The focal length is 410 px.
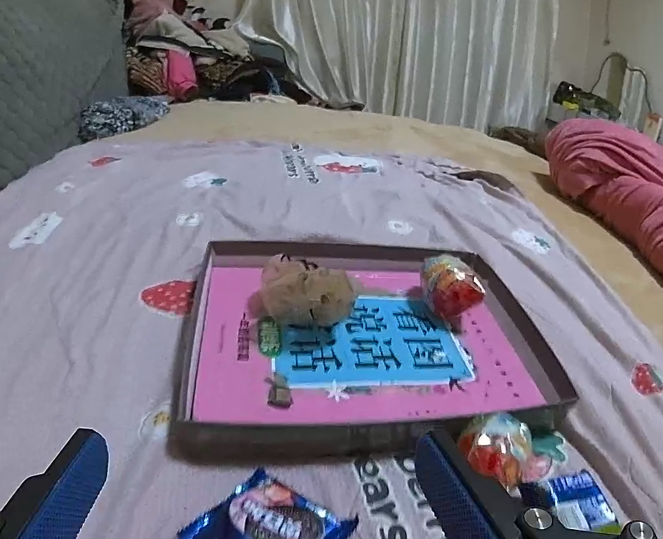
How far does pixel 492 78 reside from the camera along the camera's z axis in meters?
2.572

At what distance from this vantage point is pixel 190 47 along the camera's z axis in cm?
157.6

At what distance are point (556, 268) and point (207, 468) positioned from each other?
0.519m

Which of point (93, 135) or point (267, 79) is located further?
point (267, 79)

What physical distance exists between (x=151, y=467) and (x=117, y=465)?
2.2 cm

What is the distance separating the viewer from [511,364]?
13.49 inches

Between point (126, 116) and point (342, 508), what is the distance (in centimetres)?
116.0

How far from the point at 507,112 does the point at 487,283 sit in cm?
284.3

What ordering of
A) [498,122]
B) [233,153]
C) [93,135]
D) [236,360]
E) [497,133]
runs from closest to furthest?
1. [236,360]
2. [233,153]
3. [93,135]
4. [497,133]
5. [498,122]

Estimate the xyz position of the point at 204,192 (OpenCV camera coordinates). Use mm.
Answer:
(-180, -114, 565)

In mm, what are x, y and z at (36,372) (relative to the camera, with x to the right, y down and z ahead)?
(-223, 74, 245)

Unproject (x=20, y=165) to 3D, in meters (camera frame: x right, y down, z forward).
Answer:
(-0.666, -0.259, 0.691)

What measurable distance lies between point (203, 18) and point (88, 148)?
1.909 metres

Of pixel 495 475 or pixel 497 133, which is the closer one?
pixel 495 475

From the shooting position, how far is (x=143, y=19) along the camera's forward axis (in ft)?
4.767

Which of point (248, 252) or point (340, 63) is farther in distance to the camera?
point (340, 63)

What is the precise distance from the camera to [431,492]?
0.098 meters

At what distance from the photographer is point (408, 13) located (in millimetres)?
2233

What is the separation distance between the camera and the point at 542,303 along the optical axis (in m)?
0.439

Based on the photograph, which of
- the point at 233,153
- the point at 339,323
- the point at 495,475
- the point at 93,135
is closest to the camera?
the point at 495,475

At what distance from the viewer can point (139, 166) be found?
2.141ft

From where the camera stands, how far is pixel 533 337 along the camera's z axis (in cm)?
35.2

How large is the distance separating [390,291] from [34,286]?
36.9 cm
